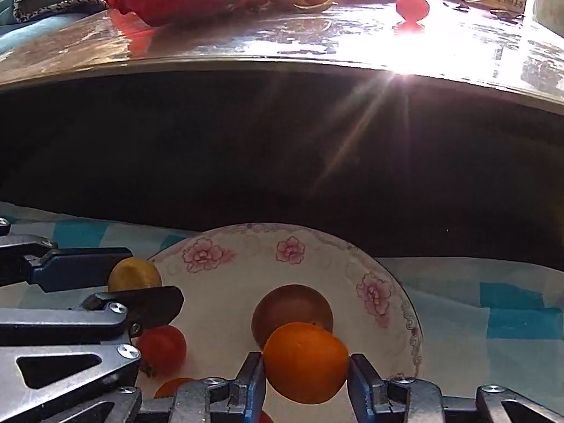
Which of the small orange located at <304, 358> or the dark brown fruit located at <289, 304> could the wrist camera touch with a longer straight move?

The dark brown fruit.

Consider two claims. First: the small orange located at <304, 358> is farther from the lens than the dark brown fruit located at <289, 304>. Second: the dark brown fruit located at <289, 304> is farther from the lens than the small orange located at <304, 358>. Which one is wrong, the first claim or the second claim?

The first claim.

